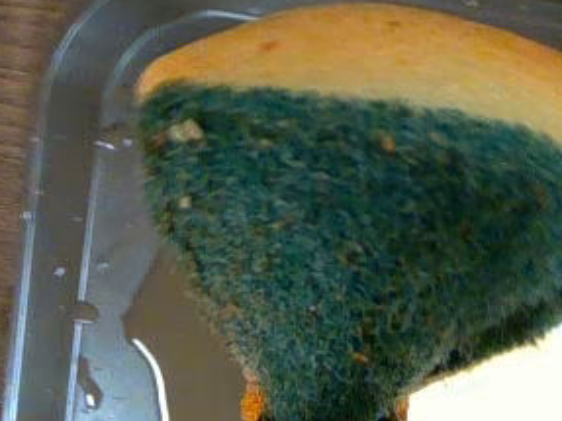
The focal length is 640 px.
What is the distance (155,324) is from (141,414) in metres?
0.031

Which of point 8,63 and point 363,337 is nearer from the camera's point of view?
point 363,337

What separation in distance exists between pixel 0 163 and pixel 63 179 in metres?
0.022

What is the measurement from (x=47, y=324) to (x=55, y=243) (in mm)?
27

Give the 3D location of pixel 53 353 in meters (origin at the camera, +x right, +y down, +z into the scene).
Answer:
(-0.072, 0.046, 0.212)

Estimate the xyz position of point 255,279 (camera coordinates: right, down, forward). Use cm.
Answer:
(-0.3, 0.7, 6.9)

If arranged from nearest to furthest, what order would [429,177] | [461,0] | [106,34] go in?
[429,177] < [461,0] < [106,34]

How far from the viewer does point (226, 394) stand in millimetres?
198

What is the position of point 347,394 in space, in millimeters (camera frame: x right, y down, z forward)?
(7, 20, 69)

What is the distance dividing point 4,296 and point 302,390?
6.71 inches

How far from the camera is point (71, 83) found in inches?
7.62

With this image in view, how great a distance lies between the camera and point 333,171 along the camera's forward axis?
2.58 inches

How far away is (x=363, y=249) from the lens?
0.066 metres

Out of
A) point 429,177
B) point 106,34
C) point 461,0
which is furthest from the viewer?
point 106,34

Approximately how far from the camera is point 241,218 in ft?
0.224

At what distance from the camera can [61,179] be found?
7.88 inches

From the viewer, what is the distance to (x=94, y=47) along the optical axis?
0.190 m

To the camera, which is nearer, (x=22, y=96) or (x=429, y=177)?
(x=429, y=177)

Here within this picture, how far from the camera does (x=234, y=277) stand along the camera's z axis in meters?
0.069

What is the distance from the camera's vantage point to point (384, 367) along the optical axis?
0.068 metres

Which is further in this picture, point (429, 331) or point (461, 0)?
point (461, 0)

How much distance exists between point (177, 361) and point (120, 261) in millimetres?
35

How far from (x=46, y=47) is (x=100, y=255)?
6.4cm
